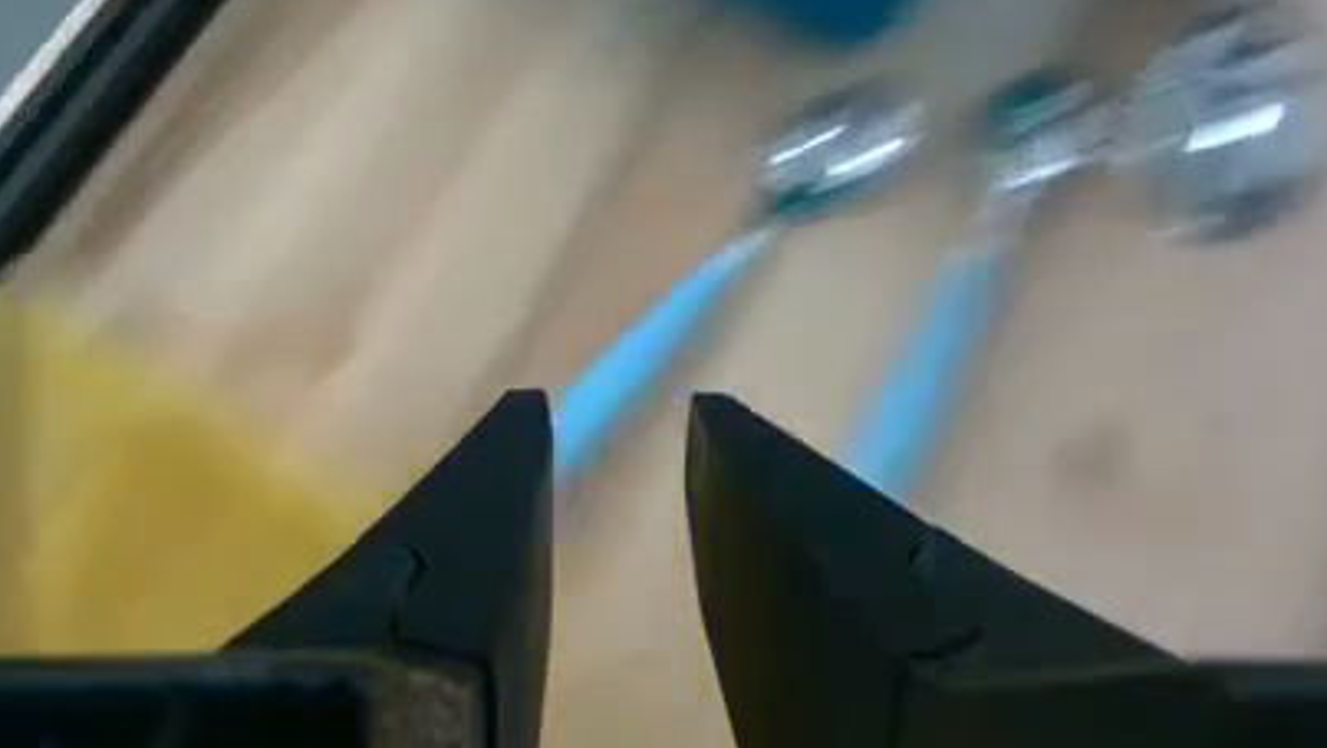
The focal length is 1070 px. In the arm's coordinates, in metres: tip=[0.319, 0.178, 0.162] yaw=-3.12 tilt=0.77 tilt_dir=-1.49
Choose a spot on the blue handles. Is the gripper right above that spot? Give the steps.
Blue handles: at (679, 321)
Spot straight below the gripper: (613, 607)
Offset right in the picture: about 0.020 m
Offset up in the picture: about 0.071 m
Picture right, in the arm's axes = (cos(yaw), sin(yaw)) = (cos(-3.12), sin(-3.12)) = (-1.000, -0.022)
Picture up, in the arm's axes = (-sin(yaw), cos(yaw)) = (0.022, -1.000)
Move = offset right * picture right + offset up * picture up = 0.020 * (-1.000, -0.022) + 0.071 * (0.022, -1.000) = (-0.018, -0.071) m
New position = tip + move = (0.319, 0.178) + (-0.018, -0.071) = (0.301, 0.107) m
Distance to move = sqrt((-0.018)^2 + (-0.071)^2) = 0.073 m
Lined up (within 0.02 m)? 0.073 >= 0.02, so no
